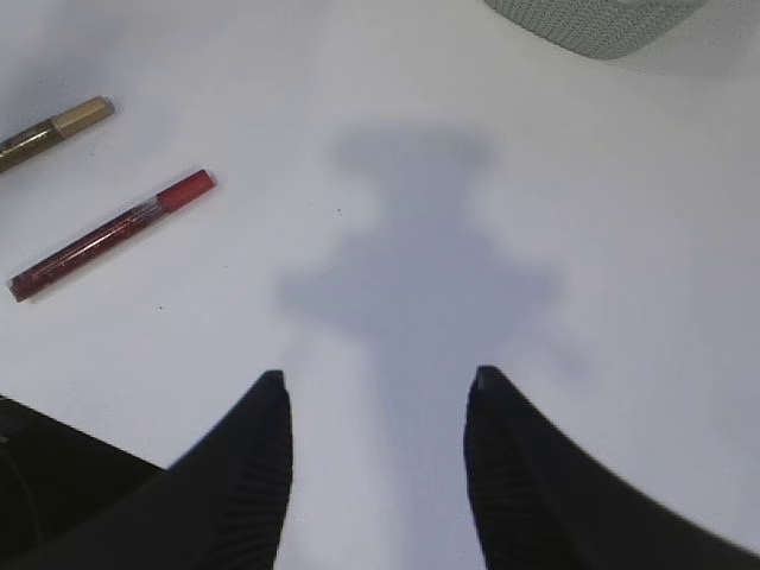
<question>Lining up with the gold pen near [64, 125] — what's the left/right and up/down move for the gripper, in centimeters? Digits only. Count right and up as positive.</question>
<answer>(-18.4, +0.2)</answer>
<question>how far is the gold pen near [64, 125] in front of gripper along the direction its pointing
[centimeters] Digits only.</question>
<answer>26.4</answer>
